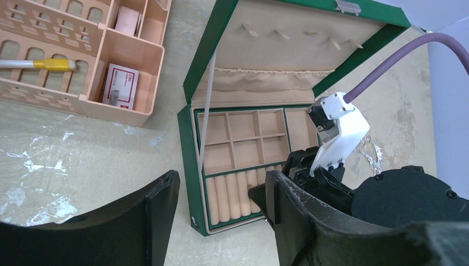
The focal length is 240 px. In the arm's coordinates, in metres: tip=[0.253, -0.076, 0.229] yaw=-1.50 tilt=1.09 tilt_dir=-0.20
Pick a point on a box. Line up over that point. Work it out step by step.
Box: at (184, 149)
Spot straight below the gripper: (164, 178)
Gap right in the image ≈ 0.023 m
Gap up in the image ≈ 0.041 m
Image right, in the arm's axes = (cos(yaw), sin(yaw)) = (cos(-1.50), sin(-1.50)) = (0.071, -0.997)
Image up, in the arm's axes = (-sin(yaw), cos(yaw)) = (0.997, 0.071)
Move = gap right × image right + gap up × image up = 0.023 × (0.071, -0.997) + 0.041 × (0.997, 0.071) = (0.043, -0.020) m
Target = tip + move = (0.253, -0.076) + (0.043, -0.020) = (0.296, -0.096) m
Distance to move = √(0.043² + (-0.020)²) = 0.047 m
Lined up to begin with (within 0.02 m)? 0.047 ≥ 0.02, so no
